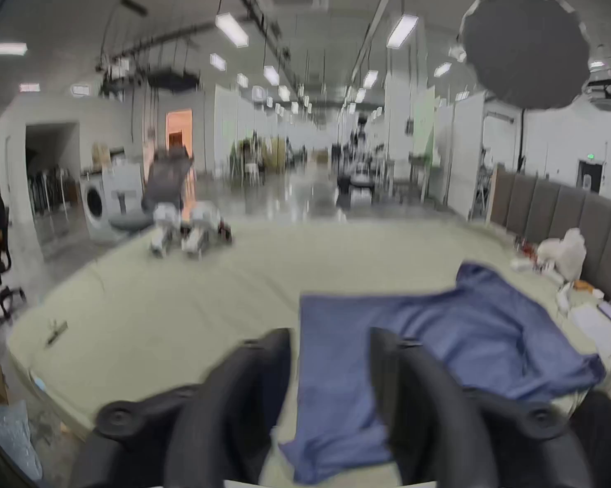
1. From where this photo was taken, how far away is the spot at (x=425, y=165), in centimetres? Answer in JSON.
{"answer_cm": 359.0}
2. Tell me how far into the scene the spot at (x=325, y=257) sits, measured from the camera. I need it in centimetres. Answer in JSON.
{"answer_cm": 81.8}
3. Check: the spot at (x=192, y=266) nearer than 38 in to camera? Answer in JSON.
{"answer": true}
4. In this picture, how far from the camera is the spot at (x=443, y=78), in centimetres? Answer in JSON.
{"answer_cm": 507.4}
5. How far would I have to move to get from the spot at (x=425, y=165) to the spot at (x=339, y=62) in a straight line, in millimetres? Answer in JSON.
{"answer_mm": 5491}
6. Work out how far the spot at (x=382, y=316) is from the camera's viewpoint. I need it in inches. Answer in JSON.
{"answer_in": 19.9}
